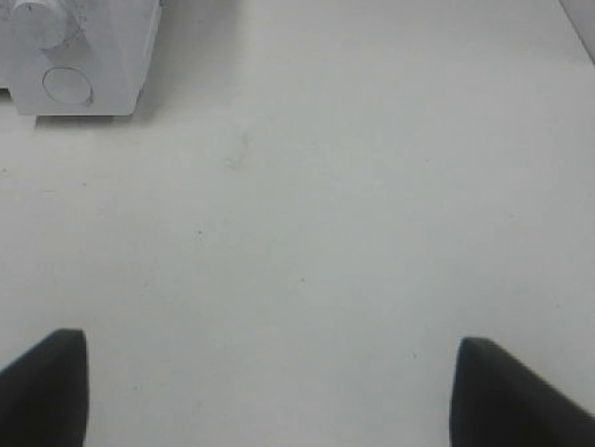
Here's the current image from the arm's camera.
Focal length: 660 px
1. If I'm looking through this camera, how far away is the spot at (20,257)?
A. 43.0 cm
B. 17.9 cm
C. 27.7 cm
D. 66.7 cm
A. 43.0 cm
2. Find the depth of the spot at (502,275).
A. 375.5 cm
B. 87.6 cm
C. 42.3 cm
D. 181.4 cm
C. 42.3 cm
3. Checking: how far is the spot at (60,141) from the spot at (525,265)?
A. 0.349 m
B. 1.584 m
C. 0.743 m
A. 0.349 m
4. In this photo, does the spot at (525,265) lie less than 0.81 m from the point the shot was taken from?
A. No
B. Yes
B. Yes
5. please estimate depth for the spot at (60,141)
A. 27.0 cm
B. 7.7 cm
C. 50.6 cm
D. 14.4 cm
C. 50.6 cm
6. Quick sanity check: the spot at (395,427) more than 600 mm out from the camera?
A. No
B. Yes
A. No
